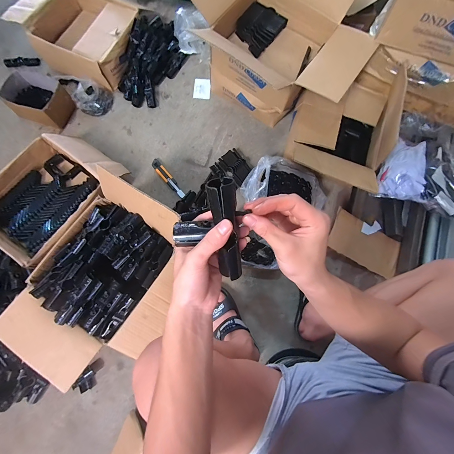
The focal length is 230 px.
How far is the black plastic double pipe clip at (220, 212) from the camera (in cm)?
28.1
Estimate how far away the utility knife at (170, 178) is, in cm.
85.7
